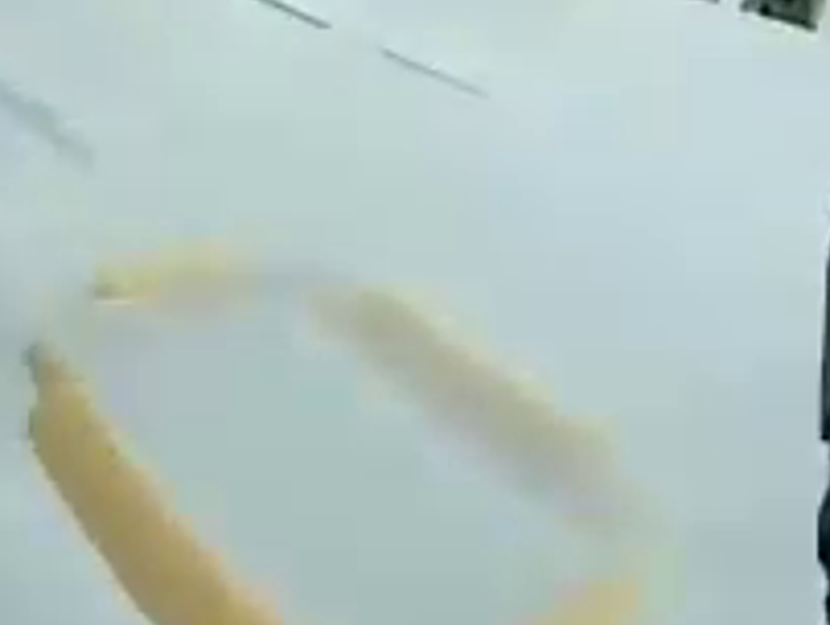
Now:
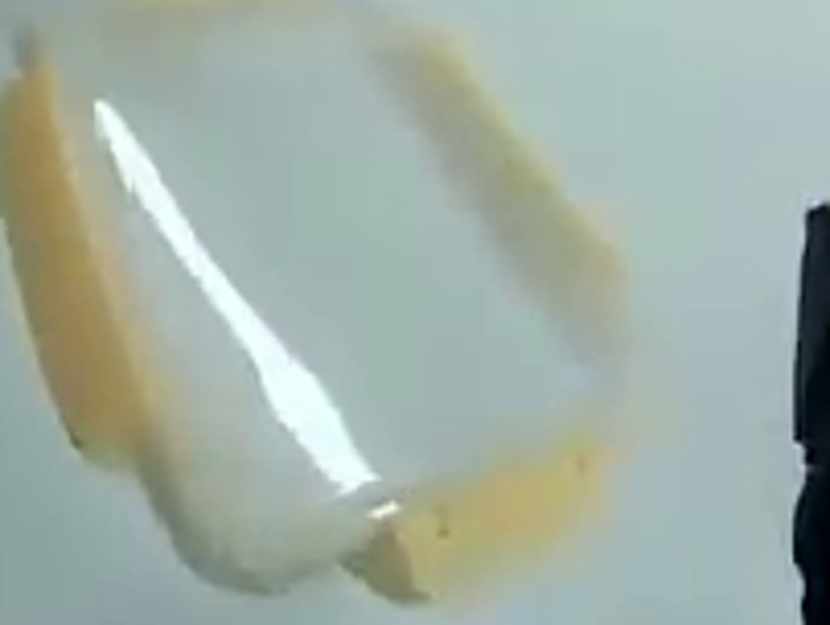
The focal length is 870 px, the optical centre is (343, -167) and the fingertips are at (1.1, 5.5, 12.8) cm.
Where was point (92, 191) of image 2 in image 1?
[146, 466]
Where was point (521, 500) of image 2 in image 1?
out of view
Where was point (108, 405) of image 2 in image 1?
out of view
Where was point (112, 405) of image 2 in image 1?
out of view
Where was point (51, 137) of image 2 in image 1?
[91, 432]
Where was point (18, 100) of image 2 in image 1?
[49, 410]
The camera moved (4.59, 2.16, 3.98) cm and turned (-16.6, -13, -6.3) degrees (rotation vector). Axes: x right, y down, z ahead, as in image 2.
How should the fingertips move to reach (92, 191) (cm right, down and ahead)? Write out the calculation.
In image 1: (146, 466)
Lens distortion: too large to triangulate
Depth by eye ≈ 22.6 cm
Right of the camera ≈ -7.2 cm
Down from the camera ≈ 10.2 cm
Offset = (right, down, depth) − fingertips = (-7.2, 10.2, 22.6) − (1.1, 5.5, 12.8) = (-8.3, 4.7, 9.8) cm
Between the fingers? no
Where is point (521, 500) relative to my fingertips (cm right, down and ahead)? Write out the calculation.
In image 1: out of view, so can't triangulate
Depth by eye ≈ 16.5 cm
Right of the camera ≈ 4.4 cm
Down from the camera ≈ 16.5 cm
Offset = (right, down, depth) − fingertips = (4.4, 16.5, 16.5) − (1.1, 5.5, 12.8) = (3.3, 11.0, 3.7) cm
Between the fingers? no
